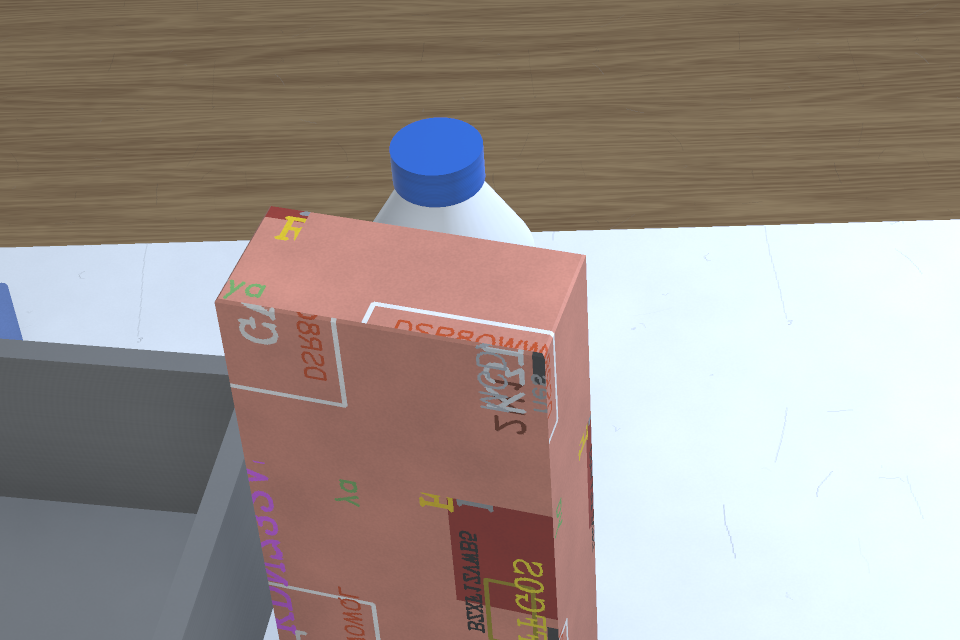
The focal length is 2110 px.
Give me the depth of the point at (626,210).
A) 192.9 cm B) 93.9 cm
A

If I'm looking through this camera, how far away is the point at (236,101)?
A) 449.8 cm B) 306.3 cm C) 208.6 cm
C

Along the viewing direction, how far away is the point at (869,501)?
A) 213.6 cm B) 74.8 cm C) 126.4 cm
B

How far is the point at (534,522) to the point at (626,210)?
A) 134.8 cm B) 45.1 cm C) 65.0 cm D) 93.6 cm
A

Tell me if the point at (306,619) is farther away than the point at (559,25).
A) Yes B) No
B

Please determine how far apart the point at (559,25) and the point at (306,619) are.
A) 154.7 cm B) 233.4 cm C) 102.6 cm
A

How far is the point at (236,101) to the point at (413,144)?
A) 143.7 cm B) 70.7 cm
A

